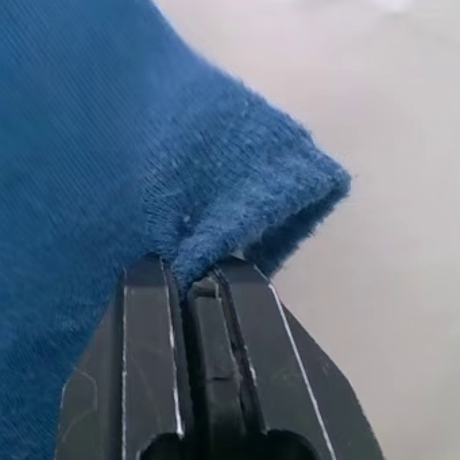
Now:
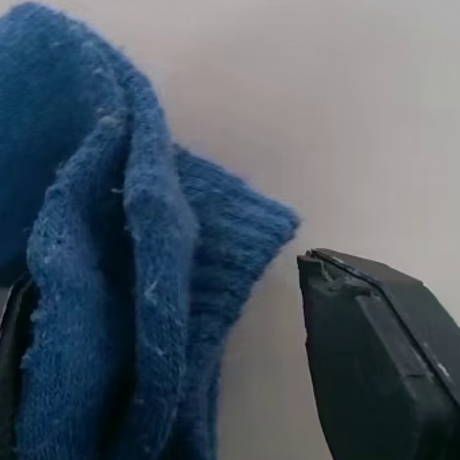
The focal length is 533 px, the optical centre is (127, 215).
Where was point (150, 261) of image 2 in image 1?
moved
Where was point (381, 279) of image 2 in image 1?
on the gripper
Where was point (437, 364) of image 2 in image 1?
on the gripper
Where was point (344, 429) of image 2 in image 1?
on the gripper
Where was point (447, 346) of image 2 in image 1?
on the gripper
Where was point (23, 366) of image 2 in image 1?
on the gripper
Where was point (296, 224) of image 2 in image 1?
on the gripper
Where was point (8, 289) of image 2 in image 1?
on the gripper
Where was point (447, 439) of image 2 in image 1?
on the gripper
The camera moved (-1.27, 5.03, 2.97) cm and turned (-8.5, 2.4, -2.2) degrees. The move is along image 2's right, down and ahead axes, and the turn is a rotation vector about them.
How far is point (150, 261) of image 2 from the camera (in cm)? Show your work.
Same point in image 1: it moved, so can't triangulate
Depth ≈ 7.5 cm
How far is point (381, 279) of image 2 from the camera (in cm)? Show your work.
Same point in image 1: it moves with the camera, so can't triangulate
Depth ≈ 7.8 cm
